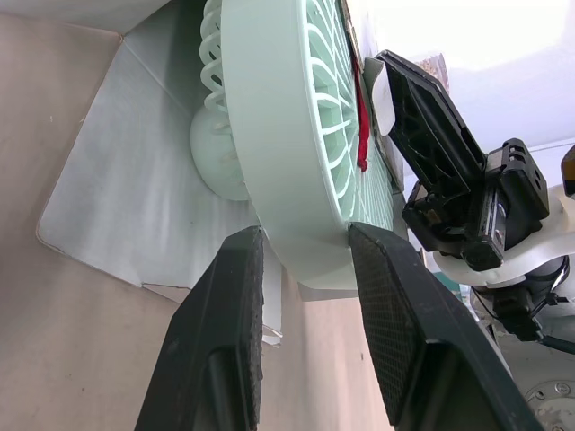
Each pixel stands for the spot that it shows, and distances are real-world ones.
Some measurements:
Pixel 557,233 and pixel 471,262 are 4.5 centimeters apart.
Between pixel 557,233 and pixel 80,136, the one that lies farther from the camera is pixel 557,233.
The camera sees pixel 471,262 at a depth of 15.0 centimeters.
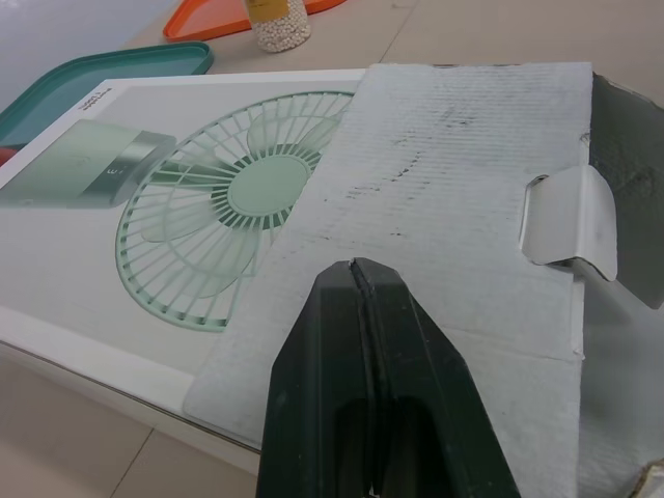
Pixel 120,254 and pixel 295,54 are 31.2 centimeters apart.
Between pixel 120,254 and pixel 5,388, the one that lies farther from the camera is pixel 5,388.
The camera sees pixel 494,321 at a depth of 9.3 centimeters.
